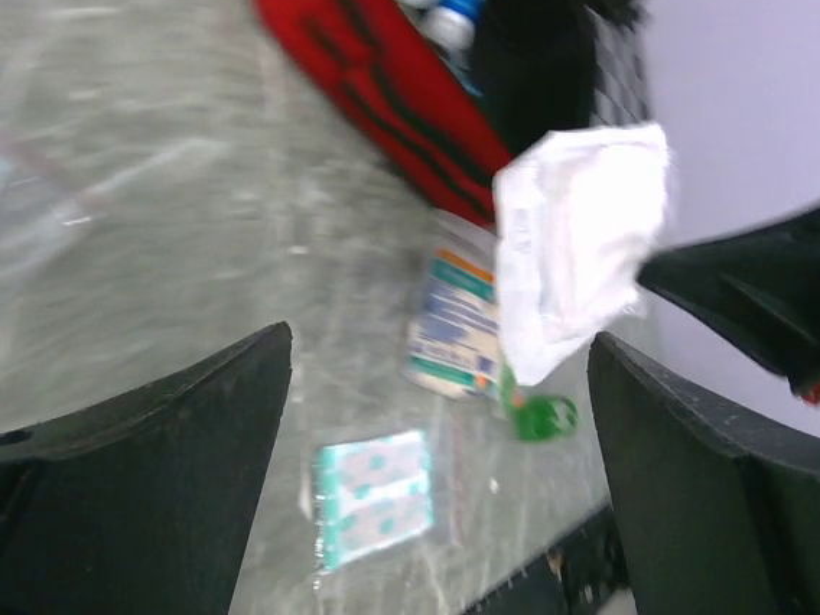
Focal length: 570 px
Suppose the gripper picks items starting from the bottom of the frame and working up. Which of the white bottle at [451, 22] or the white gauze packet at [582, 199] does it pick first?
the white gauze packet
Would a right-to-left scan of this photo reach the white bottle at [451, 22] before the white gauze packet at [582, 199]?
no
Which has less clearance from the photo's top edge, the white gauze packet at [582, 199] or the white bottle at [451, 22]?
the white bottle
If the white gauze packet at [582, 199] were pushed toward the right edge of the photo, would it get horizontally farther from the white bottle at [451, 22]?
yes
